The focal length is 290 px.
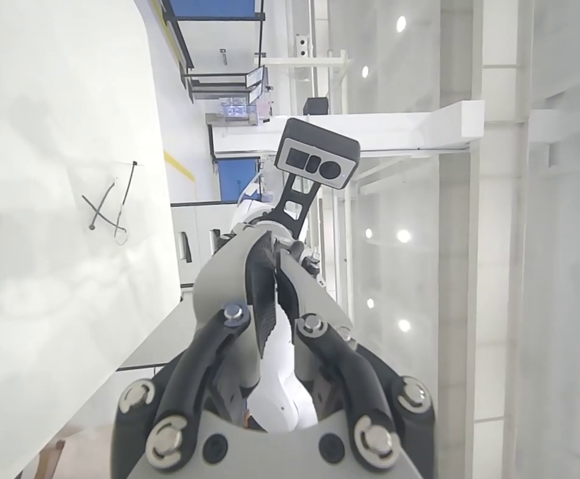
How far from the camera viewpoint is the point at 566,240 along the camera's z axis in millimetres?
2738

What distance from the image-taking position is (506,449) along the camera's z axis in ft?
9.336

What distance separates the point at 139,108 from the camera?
484 mm

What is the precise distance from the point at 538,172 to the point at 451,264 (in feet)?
4.252

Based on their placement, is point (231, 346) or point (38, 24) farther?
point (38, 24)

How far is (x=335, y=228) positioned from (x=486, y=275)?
247.4 centimetres

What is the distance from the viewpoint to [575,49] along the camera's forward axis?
260.9cm

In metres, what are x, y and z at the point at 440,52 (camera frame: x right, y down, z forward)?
(1.877, -2.340, 3.652)

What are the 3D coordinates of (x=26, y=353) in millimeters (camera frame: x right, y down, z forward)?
(-207, 89, 198)

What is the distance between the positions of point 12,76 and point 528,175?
4160 mm

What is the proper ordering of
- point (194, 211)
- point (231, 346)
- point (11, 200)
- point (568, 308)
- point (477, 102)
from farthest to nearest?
point (477, 102), point (568, 308), point (194, 211), point (11, 200), point (231, 346)

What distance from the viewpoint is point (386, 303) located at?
14.819 feet

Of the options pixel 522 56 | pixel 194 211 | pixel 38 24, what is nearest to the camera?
pixel 38 24

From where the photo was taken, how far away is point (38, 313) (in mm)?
215

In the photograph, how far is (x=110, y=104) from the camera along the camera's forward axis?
0.380 m

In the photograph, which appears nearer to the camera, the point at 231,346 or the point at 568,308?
the point at 231,346

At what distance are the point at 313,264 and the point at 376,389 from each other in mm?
153

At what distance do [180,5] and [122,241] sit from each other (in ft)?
10.343

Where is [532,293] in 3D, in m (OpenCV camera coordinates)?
(2.542, 0.568, 2.991)

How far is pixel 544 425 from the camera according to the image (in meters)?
2.588

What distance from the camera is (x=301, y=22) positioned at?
4360 mm

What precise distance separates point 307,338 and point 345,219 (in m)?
5.211

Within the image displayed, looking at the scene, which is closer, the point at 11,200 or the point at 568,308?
the point at 11,200
